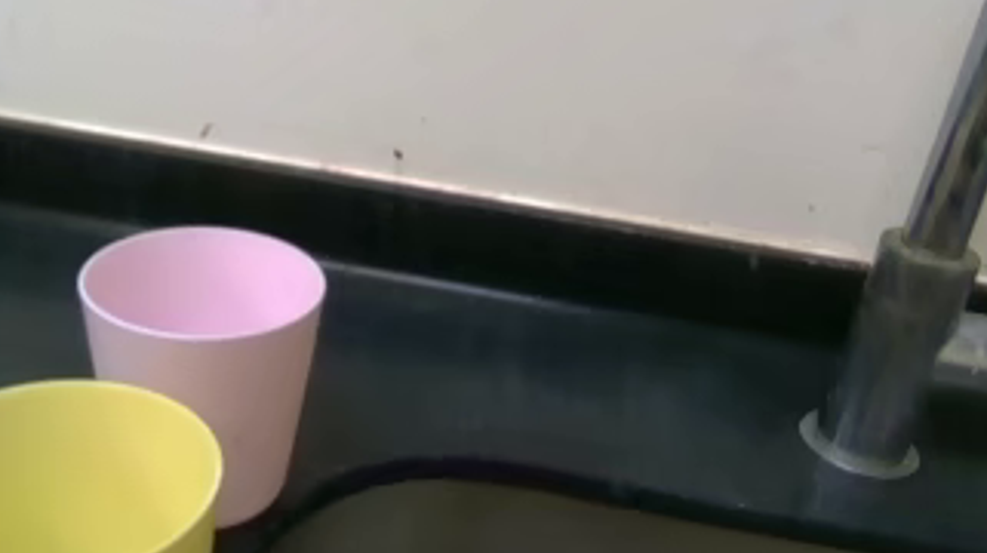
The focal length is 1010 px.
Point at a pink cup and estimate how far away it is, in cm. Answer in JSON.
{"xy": [201, 293], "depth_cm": 35.0}
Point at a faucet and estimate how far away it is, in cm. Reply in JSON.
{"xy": [923, 348], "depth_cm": 37.7}
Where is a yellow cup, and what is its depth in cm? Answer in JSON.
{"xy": [44, 490], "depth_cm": 26.5}
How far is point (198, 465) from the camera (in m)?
0.250
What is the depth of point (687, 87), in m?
0.465
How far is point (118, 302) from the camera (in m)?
0.328
